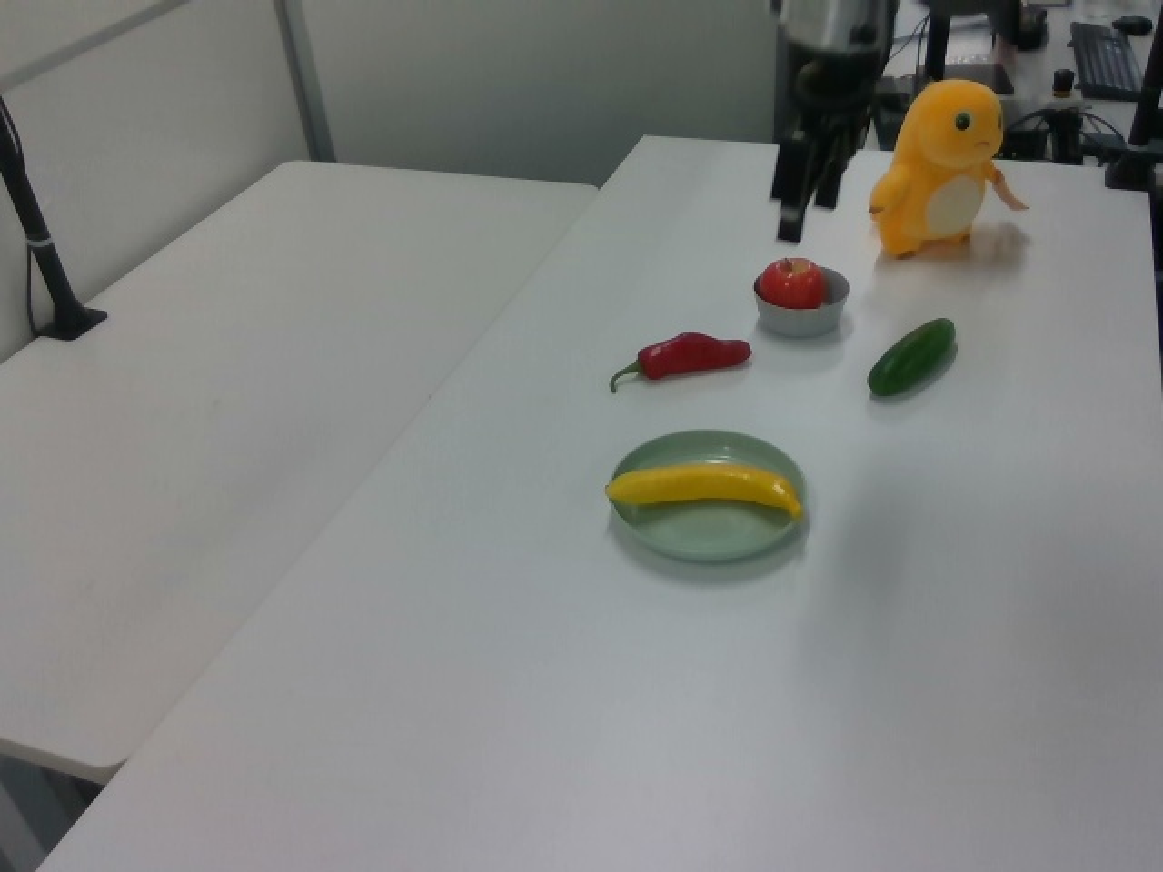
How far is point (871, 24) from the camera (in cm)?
88.2
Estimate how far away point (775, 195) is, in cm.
94.8
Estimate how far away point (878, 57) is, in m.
0.917
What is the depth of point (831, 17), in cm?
88.0
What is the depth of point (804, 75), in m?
0.924
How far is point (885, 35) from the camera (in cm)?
89.8
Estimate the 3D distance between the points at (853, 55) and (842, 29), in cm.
4.6
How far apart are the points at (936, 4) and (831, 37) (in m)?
0.111
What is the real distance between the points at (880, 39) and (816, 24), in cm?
5.4
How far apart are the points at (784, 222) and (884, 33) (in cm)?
17.2
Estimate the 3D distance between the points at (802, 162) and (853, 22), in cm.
11.4
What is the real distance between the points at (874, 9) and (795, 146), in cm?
11.9
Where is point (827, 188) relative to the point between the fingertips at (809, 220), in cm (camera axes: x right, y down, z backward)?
2.2, -3.5, -2.1
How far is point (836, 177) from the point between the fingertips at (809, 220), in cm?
5.2
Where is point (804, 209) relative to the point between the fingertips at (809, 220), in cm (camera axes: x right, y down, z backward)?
-1.7, 0.2, 5.7
